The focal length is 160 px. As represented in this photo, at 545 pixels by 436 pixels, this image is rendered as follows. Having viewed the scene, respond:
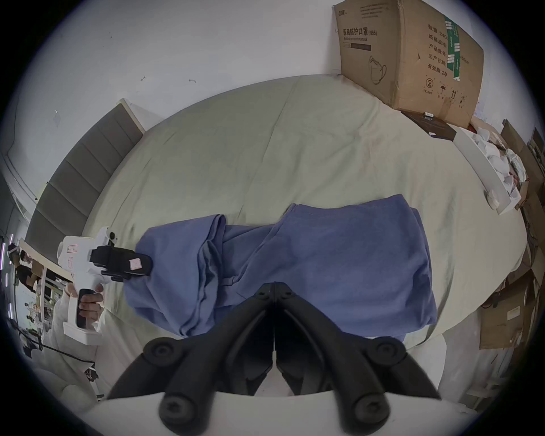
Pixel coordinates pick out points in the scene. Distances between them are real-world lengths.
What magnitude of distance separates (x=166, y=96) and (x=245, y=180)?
1131mm

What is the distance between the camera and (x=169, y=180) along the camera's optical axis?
35.5cm

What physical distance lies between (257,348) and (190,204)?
11.31 inches

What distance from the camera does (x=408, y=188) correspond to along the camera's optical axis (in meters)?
0.210

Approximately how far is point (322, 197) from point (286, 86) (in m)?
0.674

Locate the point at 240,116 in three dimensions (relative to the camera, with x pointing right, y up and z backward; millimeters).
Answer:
(-107, 340, -462)

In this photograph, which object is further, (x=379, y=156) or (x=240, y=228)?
(x=379, y=156)

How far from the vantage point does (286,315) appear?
69 mm

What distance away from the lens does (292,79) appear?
664 mm

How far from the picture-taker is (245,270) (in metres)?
0.182

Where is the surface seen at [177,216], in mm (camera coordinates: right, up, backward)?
(-186, 4, -282)

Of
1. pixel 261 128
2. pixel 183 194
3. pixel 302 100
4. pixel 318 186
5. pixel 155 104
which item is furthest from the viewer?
pixel 155 104

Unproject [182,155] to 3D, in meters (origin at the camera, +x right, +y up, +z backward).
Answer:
(-0.265, 0.184, -0.408)

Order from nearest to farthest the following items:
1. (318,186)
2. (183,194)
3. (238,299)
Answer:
(238,299) < (318,186) < (183,194)

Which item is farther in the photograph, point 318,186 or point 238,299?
point 318,186

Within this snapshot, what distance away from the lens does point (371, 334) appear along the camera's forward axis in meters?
0.126

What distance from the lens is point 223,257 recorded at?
0.205 metres

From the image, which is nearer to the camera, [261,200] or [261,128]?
[261,200]

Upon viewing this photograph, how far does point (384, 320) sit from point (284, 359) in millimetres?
134

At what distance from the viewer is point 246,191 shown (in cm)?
27.3

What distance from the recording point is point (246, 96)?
1.957 ft

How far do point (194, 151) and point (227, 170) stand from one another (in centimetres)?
18.0

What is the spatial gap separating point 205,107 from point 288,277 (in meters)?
0.893
